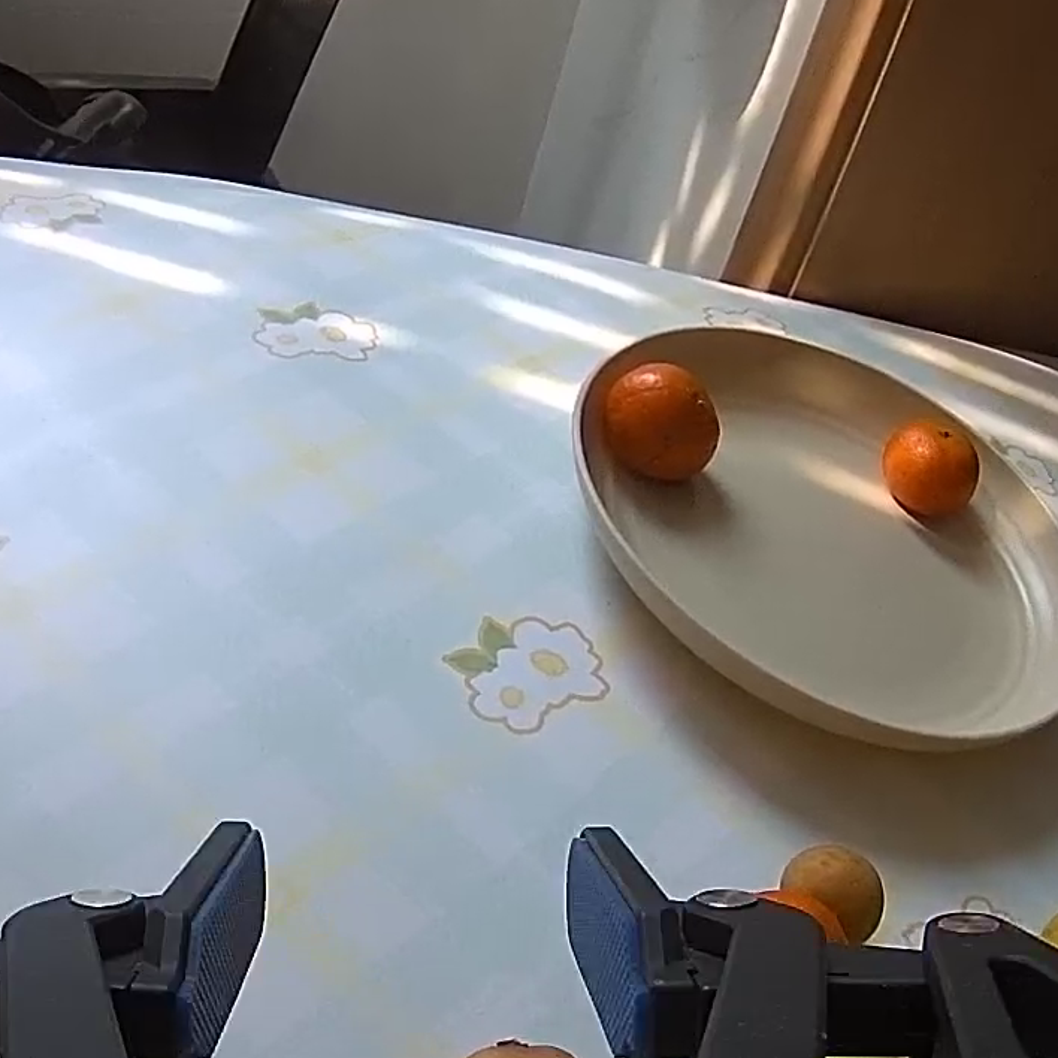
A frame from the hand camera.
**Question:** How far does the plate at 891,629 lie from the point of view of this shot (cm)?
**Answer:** 35 centimetres.

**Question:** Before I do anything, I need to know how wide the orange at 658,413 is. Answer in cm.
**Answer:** 4 centimetres.

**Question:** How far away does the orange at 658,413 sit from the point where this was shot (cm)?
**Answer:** 35 centimetres.

